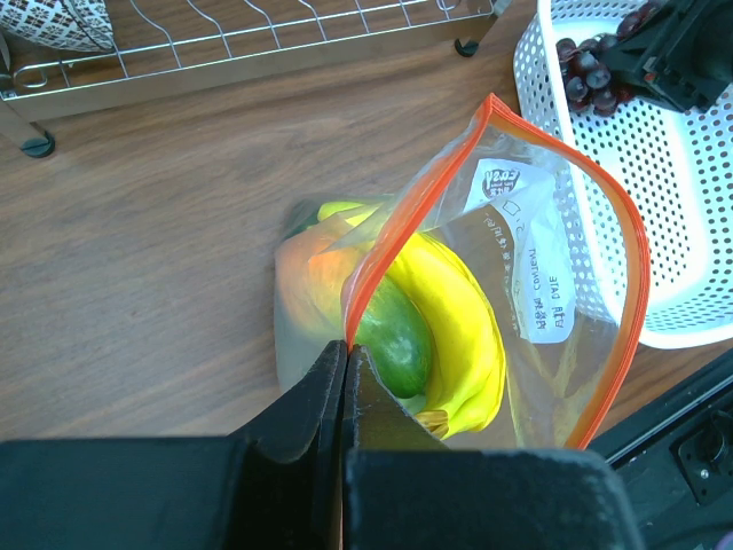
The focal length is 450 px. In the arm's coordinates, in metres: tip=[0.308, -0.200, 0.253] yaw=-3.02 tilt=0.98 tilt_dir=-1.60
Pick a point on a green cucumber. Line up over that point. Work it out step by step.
Green cucumber: pixel (395, 344)
Where the gripper would land: (297, 340)
Offset right in the picture ~ 0.047 m
Offset up in the picture ~ 0.000 m
Picture right, in the arm's axes = (cos(yaw), sin(yaw)) = (cos(-3.02), sin(-3.02)) = (-0.993, -0.121)
Picture up, in the arm's axes = (-sin(yaw), cos(yaw)) = (0.121, -0.993)
Move = offset right * picture right + offset up * picture up = 0.047 * (-0.993, -0.121) + 0.000 * (0.121, -0.993) = (-0.047, -0.006) m
New position = tip + move = (0.308, -0.200) + (-0.047, -0.006) = (0.261, -0.206) m
Distance to move = sqrt((-0.047)**2 + (-0.006)**2) = 0.047 m
Lined up before moving (within 0.02 m)? 0.047 >= 0.02, so no
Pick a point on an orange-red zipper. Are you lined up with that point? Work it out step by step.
Orange-red zipper: pixel (494, 107)
Where the gripper would land: (297, 340)
Offset right in the picture ~ 0.060 m
Offset up in the picture ~ 0.097 m
Picture right, in the arm's axes = (cos(yaw), sin(yaw)) = (cos(-3.02), sin(-3.02)) = (-0.993, -0.121)
Picture up, in the arm's axes = (-sin(yaw), cos(yaw)) = (0.121, -0.993)
Move = offset right * picture right + offset up * picture up = 0.060 * (-0.993, -0.121) + 0.097 * (0.121, -0.993) = (-0.048, -0.104) m
New position = tip + move = (0.308, -0.200) + (-0.048, -0.104) = (0.260, -0.304) m
Distance to move = sqrt((-0.048)**2 + (-0.104)**2) = 0.115 m
Lined up (within 0.02 m)? 0.115 >= 0.02, so no
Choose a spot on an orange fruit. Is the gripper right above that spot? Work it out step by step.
Orange fruit: pixel (315, 282)
Where the gripper would land: (297, 340)
Offset right in the picture ~ 0.000 m
Offset up in the picture ~ 0.035 m
Picture right, in the arm's axes = (cos(yaw), sin(yaw)) = (cos(-3.02), sin(-3.02)) = (-0.993, -0.121)
Picture up, in the arm's axes = (-sin(yaw), cos(yaw)) = (0.121, -0.993)
Move = offset right * picture right + offset up * picture up = 0.000 * (-0.993, -0.121) + 0.035 * (0.121, -0.993) = (0.004, -0.035) m
New position = tip + move = (0.308, -0.200) + (0.004, -0.035) = (0.312, -0.235) m
Distance to move = sqrt(0.004**2 + (-0.035)**2) = 0.035 m
Lined up (within 0.02 m)? 0.035 >= 0.02, so no
